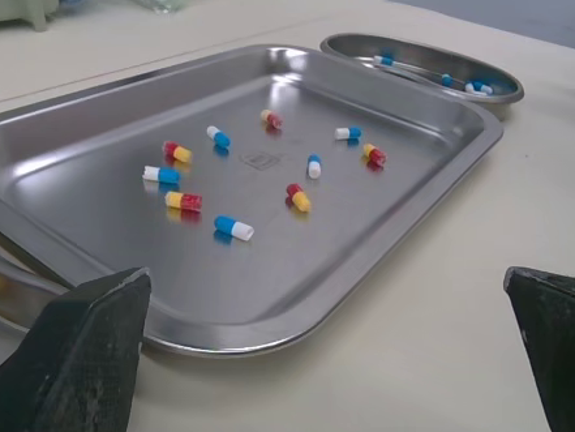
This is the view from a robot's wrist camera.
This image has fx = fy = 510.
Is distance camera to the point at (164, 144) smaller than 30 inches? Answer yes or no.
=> yes
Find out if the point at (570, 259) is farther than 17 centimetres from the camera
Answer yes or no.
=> yes
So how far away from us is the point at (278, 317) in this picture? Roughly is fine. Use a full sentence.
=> Relative to the camera, the point at (278, 317) sits at a depth of 17 centimetres.
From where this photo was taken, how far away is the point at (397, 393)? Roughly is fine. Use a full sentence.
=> The point at (397, 393) appears at a camera distance of 18 centimetres.
